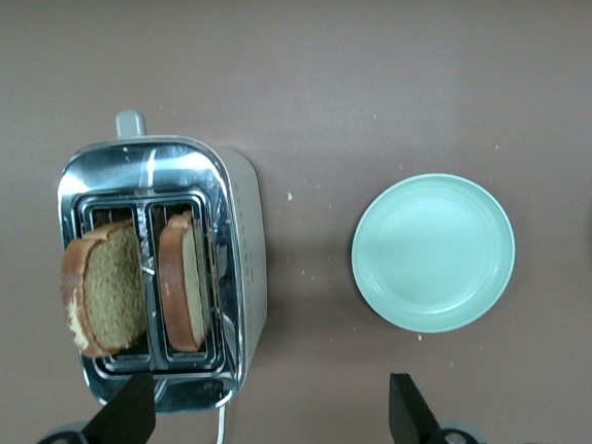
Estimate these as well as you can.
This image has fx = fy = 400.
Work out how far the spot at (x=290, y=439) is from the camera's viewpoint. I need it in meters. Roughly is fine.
about 0.55 meters

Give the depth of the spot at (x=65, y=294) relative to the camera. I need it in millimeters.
about 293 millimeters

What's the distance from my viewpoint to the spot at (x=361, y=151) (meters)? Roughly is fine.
about 0.50 meters

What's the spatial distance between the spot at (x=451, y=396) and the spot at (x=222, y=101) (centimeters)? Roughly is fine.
about 49 centimeters

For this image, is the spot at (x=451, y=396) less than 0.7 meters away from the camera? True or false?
true

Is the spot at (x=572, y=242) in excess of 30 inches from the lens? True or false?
false

